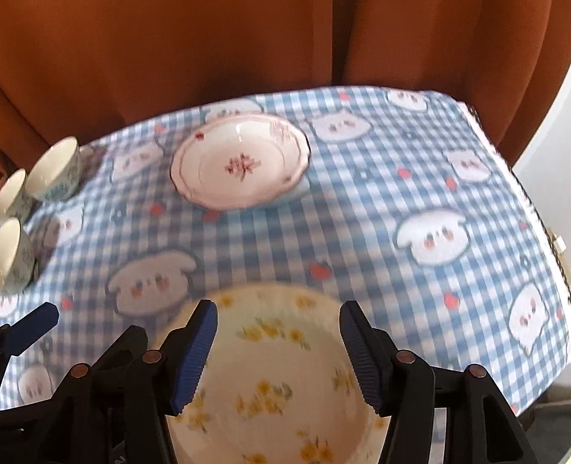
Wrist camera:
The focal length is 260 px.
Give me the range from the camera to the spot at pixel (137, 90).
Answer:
351 millimeters
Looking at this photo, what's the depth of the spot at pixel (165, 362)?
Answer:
68 millimeters
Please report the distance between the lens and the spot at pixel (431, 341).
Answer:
215 millimeters
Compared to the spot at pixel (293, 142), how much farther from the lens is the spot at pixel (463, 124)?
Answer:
78 millimeters
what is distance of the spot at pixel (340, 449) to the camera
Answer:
148 millimeters
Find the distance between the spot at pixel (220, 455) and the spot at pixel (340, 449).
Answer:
99 millimeters
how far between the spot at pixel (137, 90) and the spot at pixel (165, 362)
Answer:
463 millimeters
